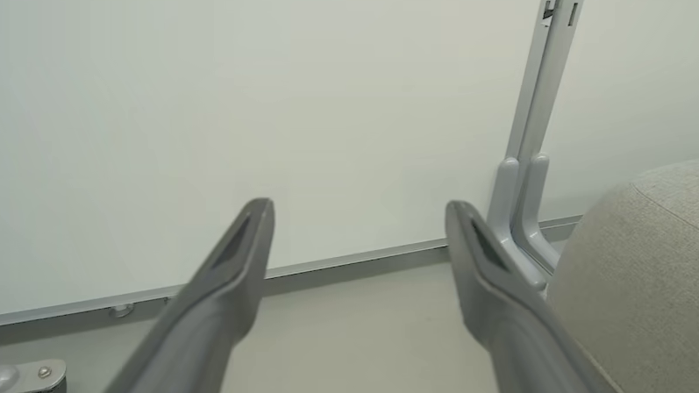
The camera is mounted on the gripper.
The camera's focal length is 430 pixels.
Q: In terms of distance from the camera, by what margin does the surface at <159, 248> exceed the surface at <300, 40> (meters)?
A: 0.084 meters.
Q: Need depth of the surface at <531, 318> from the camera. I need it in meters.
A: 0.077 meters.
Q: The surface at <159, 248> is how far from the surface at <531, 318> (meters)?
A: 0.644 meters.
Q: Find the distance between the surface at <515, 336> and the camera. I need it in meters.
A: 0.076 meters.
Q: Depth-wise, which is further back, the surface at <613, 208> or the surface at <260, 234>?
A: The surface at <613, 208>.
